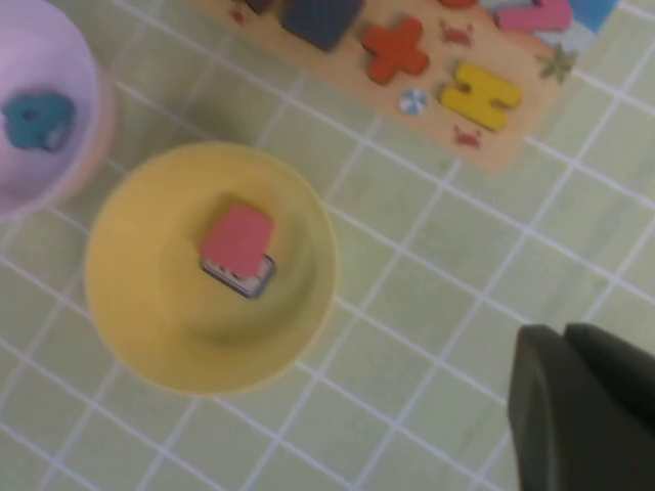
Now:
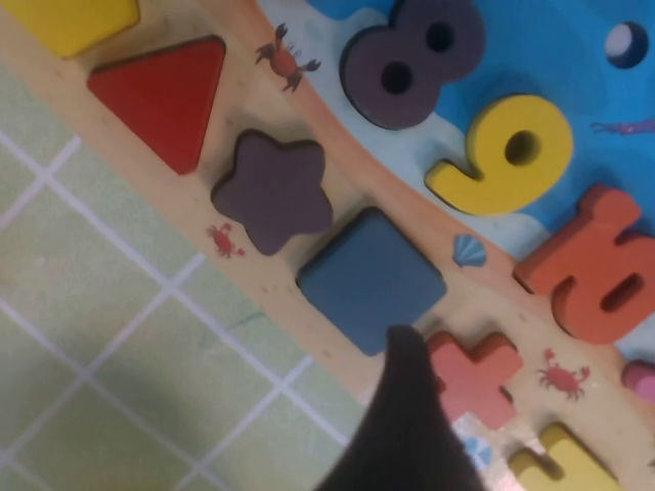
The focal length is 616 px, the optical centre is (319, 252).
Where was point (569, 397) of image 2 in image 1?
[466, 46]
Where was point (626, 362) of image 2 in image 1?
[493, 13]
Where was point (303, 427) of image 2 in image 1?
[311, 121]
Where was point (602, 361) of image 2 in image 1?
[478, 17]
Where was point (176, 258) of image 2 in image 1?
[216, 35]
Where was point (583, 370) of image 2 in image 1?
[468, 27]
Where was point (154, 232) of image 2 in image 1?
[202, 24]
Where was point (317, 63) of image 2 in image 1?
out of view
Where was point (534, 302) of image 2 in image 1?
out of view
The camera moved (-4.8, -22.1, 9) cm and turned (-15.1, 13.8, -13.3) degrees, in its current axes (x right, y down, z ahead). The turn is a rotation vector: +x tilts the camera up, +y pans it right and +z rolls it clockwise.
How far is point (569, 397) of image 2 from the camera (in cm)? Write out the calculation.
In image 1: (466, 46)
Lens distortion: small
With the camera's turn undone = (466, 46) rotated by (15.1, -13.8, 13.3) degrees = (391, -115)
Parallax in y = -115 - 397 = -512 px
Pixels from centre = -115 - 252 = -367 px
Depth = (focal length * move down - pixels from centre * move ahead) / parallax = (616 * (-22.1) - (-367) * 9) / (-512) = (-13613.6 - (-3303)) / (-512) = -10310.6 / (-512) = 20.1 cm
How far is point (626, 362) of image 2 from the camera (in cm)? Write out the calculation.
In image 1: (493, 13)
Lens distortion: small
With the camera's turn undone = (493, 13) rotated by (15.1, -13.8, 13.3) degrees = (428, -144)
Parallax in y = -144 - 362 = -506 px
Pixels from centre = -144 - 252 = -396 px
Depth = (focal length * move down - pixels from centre * move ahead) / parallax = (616 * (-22.1) - (-396) * 9) / (-506) = (-13613.6 - (-3564)) / (-506) = -10049.6 / (-506) = 19.9 cm
